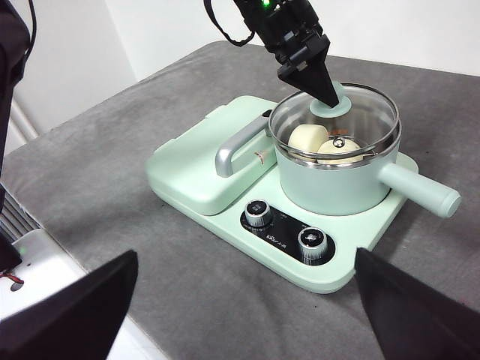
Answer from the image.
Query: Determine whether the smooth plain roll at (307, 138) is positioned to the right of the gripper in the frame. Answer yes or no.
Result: Yes.
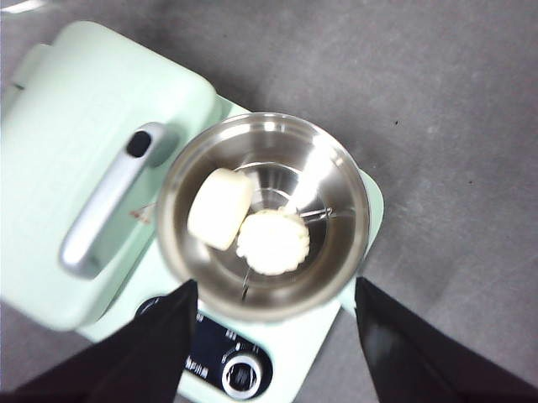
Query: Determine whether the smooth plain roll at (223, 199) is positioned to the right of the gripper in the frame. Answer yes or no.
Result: No.
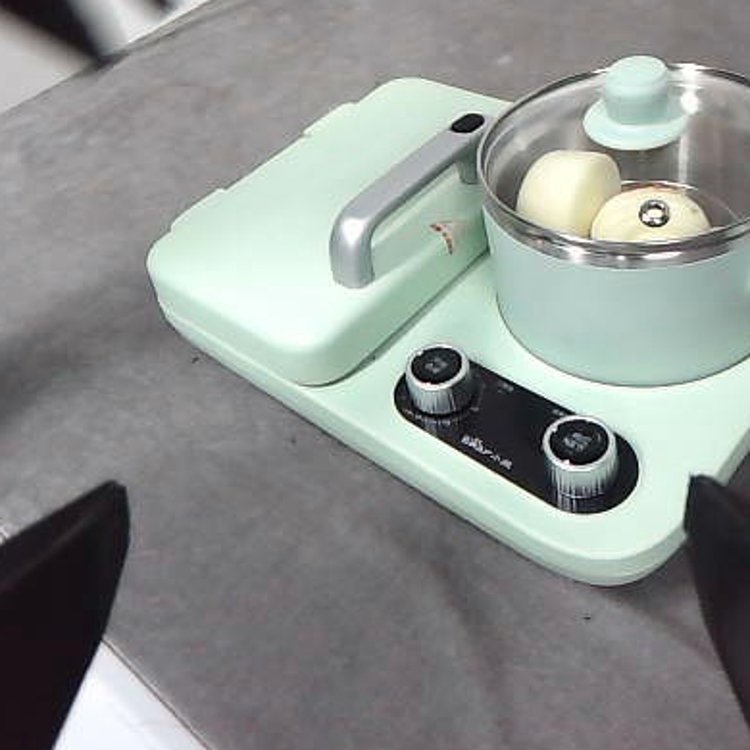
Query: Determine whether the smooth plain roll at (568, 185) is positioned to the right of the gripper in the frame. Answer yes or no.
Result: Yes.
